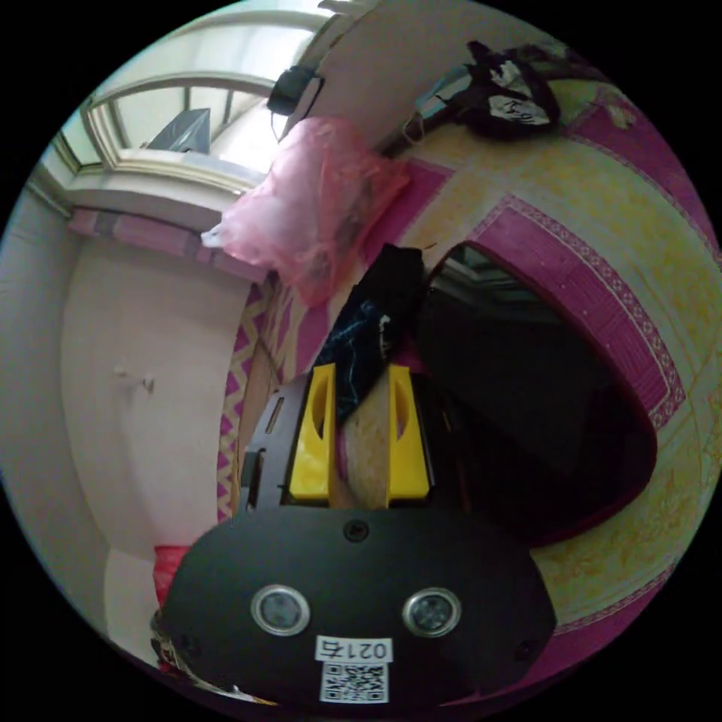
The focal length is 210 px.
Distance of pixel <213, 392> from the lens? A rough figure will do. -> In camera coordinates, pixel <213, 392> has a depth of 186 centimeters.
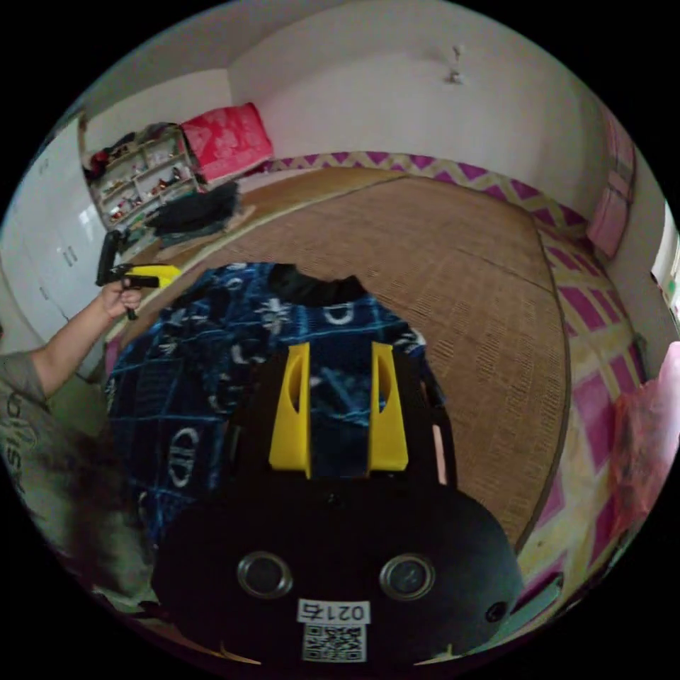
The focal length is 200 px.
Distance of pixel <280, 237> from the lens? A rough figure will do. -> In camera coordinates, pixel <280, 237> has a depth of 60 centimeters.
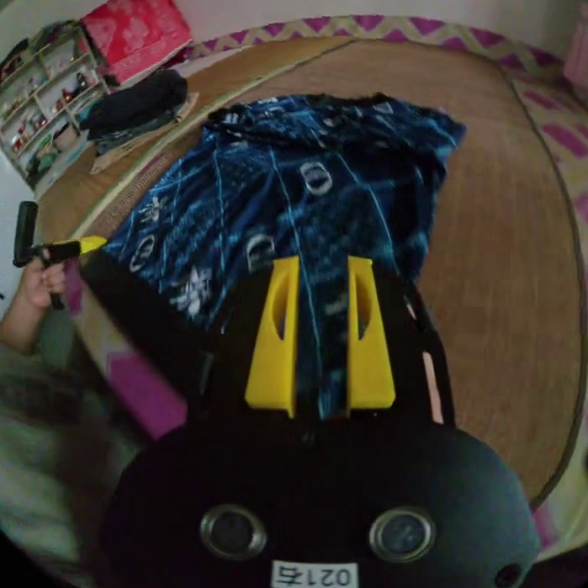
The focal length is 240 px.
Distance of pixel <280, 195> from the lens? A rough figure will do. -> In camera coordinates, pixel <280, 195> has a depth of 41 centimeters.
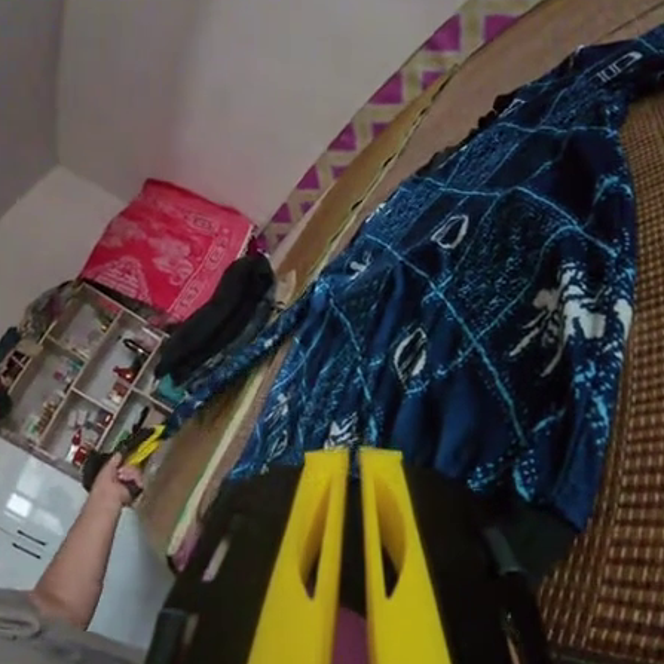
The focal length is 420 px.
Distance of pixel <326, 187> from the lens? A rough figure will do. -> In camera coordinates, pixel <326, 187> has a depth of 295 centimeters.
